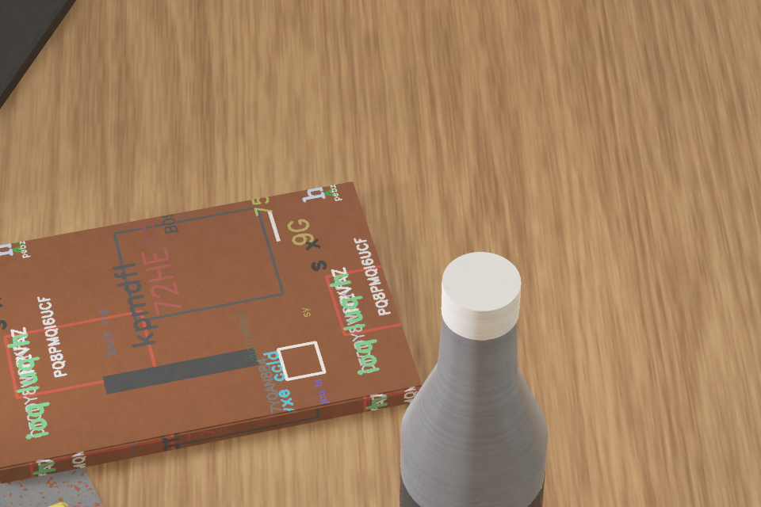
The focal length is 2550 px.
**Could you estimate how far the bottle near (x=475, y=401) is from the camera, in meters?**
roughly 1.00 meters

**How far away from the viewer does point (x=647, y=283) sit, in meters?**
roughly 1.28 meters

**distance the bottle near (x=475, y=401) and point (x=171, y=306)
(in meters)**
roughly 0.29 meters

